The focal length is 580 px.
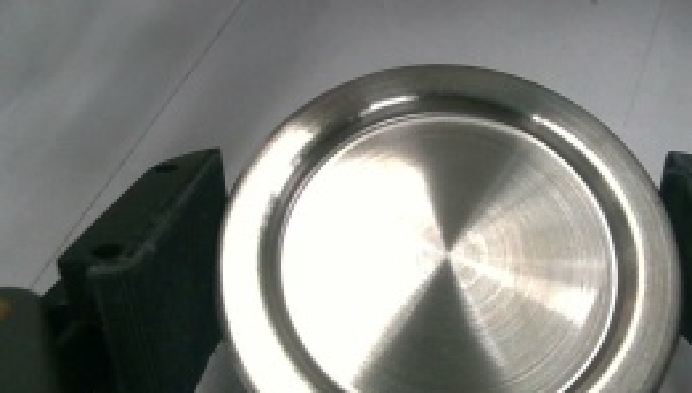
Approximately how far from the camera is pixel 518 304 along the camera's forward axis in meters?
0.08

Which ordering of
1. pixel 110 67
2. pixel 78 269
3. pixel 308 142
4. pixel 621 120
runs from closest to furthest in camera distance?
pixel 78 269 → pixel 308 142 → pixel 621 120 → pixel 110 67

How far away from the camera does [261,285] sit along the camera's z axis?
0.09 m

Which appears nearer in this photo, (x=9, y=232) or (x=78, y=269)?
(x=78, y=269)

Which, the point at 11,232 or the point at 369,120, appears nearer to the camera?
the point at 369,120

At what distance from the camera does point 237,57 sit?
0.17 metres

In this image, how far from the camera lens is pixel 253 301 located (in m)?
0.09

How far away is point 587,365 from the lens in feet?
0.25

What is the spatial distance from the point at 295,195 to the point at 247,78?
0.272 ft

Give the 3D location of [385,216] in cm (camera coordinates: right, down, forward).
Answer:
(0.7, 0.3, 9.2)

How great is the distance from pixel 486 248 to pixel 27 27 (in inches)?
6.40

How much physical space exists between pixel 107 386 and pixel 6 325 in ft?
0.05

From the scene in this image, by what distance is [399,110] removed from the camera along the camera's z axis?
9.9 cm

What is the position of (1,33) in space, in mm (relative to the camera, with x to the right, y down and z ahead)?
(-102, -48, 185)

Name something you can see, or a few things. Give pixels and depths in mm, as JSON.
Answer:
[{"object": "round brushed-metal lid", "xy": [446, 282], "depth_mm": 86}]

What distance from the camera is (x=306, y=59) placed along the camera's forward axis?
16.9 centimetres

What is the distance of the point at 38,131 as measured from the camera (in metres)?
0.17

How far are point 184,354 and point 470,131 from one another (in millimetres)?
58
